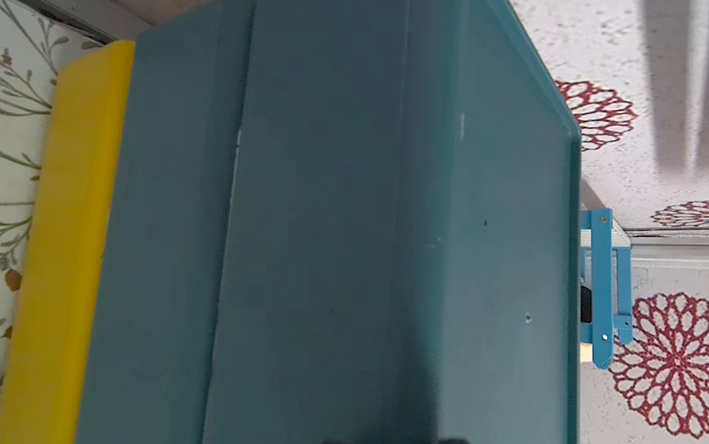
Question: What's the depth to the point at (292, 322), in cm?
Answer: about 11.5 centimetres

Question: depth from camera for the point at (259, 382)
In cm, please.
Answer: about 11.9 centimetres

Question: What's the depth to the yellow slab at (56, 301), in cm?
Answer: about 19.0 centimetres

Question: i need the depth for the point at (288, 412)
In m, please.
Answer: about 0.111 metres

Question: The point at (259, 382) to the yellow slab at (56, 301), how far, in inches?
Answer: about 4.6 inches

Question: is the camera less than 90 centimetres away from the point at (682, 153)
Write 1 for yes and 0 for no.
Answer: 1

